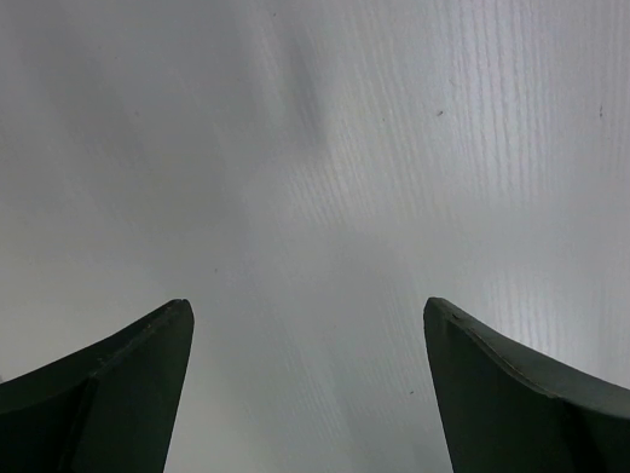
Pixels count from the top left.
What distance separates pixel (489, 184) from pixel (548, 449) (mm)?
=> 197 mm
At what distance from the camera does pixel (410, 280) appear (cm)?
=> 26.8 cm
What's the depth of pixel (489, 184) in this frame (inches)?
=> 9.9 in
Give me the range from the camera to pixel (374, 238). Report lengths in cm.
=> 25.3 cm
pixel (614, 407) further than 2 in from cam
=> yes
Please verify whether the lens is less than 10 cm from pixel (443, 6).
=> no
